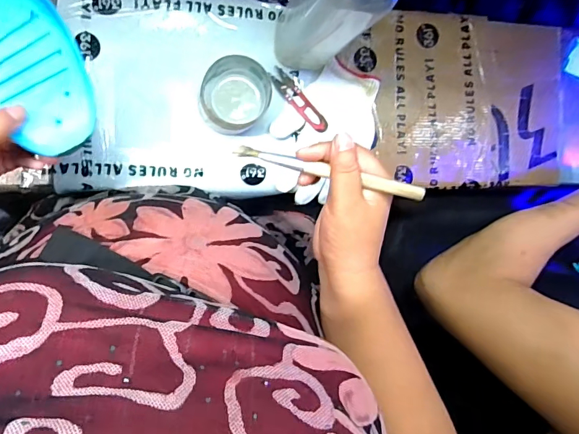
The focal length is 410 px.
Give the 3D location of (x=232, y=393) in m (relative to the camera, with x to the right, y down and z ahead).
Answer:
(-0.030, 0.091, 0.207)

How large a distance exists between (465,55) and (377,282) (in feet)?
1.423

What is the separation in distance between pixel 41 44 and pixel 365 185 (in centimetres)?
28.9

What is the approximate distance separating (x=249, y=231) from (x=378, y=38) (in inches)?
14.44

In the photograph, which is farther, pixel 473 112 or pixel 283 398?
pixel 473 112

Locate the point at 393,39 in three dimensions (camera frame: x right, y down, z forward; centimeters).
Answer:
(14.1, -24.8, 58.9)

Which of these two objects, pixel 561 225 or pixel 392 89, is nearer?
pixel 561 225

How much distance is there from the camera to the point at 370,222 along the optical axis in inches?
13.17

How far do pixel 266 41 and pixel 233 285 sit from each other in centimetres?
35.0

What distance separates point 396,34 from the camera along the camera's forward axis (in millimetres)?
592

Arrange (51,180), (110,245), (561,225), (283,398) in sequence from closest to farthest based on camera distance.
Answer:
(283,398) → (110,245) → (51,180) → (561,225)

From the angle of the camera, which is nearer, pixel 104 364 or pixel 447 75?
pixel 104 364

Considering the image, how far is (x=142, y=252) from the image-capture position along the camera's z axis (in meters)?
0.307

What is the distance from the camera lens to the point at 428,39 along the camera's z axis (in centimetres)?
60.4

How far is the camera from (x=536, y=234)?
50.7 cm

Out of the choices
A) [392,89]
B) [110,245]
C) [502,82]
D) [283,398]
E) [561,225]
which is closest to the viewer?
[283,398]

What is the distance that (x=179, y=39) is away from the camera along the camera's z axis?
0.494 meters

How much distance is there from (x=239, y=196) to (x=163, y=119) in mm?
136

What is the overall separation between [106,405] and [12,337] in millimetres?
60

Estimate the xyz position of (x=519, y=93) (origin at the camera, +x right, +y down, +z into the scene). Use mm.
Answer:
(343, -186, 664)

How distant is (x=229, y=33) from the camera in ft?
1.673

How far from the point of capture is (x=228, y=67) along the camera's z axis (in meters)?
0.470

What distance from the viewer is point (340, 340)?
36.1cm
